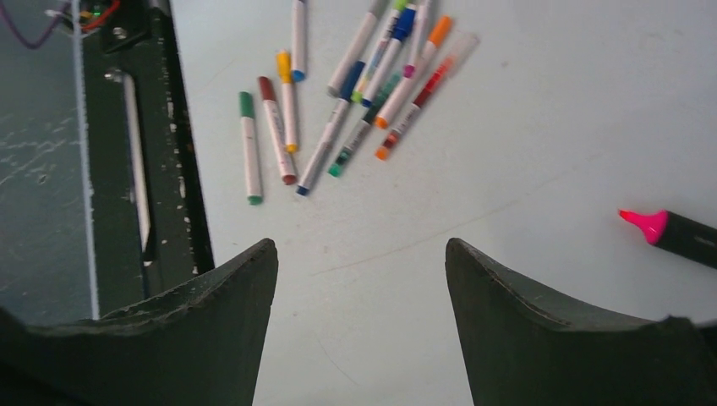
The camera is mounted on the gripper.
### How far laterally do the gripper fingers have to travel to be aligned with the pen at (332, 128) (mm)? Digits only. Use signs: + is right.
-27

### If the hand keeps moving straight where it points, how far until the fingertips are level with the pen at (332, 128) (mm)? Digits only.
192

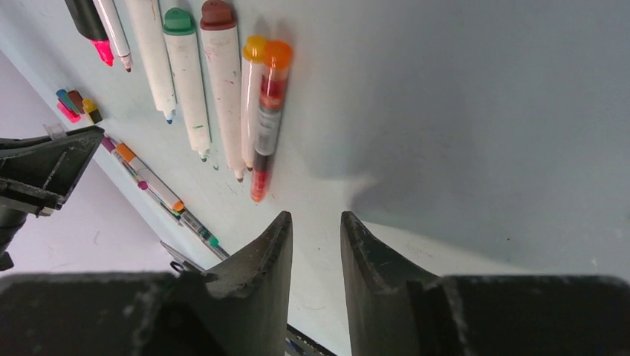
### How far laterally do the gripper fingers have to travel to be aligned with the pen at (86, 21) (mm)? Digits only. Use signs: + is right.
-138

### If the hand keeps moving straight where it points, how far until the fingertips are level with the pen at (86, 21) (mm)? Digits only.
112

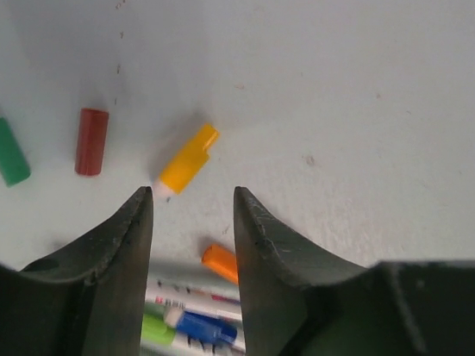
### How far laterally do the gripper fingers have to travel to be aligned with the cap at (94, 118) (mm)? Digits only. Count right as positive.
-45

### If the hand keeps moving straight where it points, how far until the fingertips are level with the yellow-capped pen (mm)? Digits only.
24

